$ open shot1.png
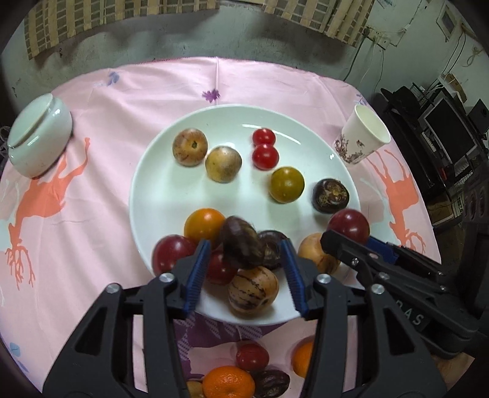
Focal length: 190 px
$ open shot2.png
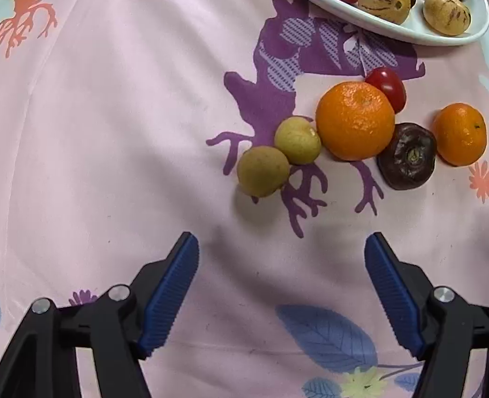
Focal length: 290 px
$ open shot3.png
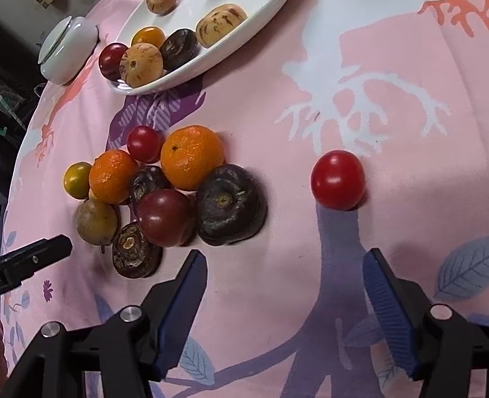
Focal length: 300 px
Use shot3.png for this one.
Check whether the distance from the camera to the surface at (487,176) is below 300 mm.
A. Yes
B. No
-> A.
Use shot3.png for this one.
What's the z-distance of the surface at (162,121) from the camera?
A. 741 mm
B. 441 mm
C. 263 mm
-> C.
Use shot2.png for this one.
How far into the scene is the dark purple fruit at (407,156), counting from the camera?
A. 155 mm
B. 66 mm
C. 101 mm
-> A.
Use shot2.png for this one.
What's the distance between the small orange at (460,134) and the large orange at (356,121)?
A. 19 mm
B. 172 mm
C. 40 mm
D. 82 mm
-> D.
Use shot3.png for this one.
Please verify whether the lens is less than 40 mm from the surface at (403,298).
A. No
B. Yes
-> A.
